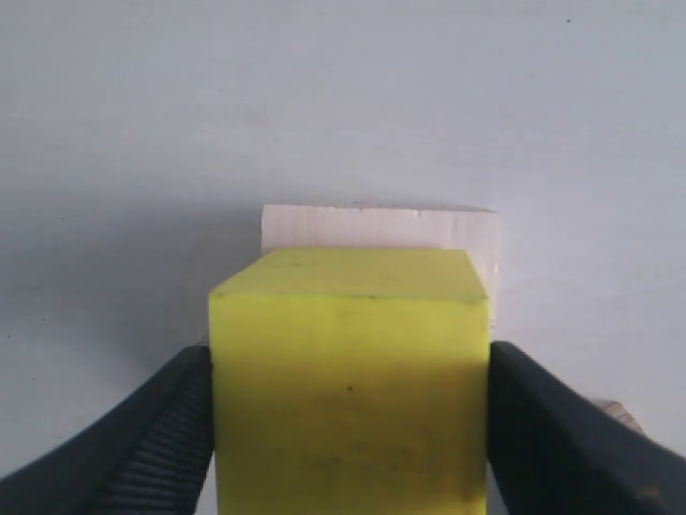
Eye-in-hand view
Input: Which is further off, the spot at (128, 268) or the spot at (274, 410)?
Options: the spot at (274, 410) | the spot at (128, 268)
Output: the spot at (128, 268)
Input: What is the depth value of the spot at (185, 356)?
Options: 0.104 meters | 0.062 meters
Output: 0.104 meters
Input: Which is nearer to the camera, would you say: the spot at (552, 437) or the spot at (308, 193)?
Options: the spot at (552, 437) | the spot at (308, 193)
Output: the spot at (552, 437)
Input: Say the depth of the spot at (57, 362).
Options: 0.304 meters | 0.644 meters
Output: 0.304 meters
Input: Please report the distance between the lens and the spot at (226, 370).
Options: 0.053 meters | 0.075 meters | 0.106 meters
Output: 0.106 meters
